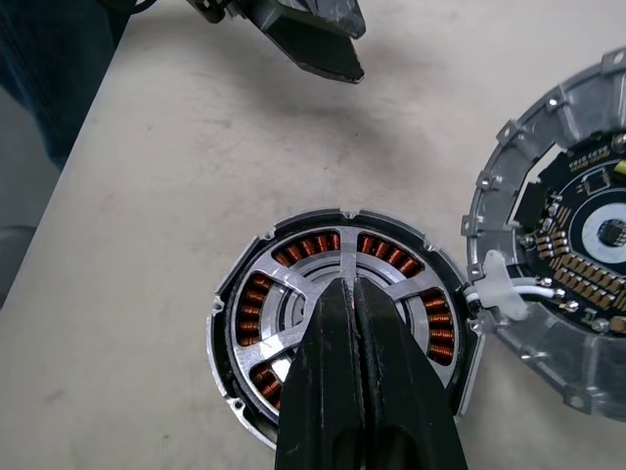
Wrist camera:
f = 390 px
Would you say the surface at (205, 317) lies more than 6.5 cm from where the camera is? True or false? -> True.
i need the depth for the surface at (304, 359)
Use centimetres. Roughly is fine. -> Approx. 7 cm.
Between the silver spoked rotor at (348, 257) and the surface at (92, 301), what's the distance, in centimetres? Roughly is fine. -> Approx. 11 cm.
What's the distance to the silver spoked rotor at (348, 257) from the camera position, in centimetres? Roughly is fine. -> Approx. 15 cm.
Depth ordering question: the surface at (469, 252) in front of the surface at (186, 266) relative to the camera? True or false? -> True.
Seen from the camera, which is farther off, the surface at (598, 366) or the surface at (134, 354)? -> The surface at (134, 354).
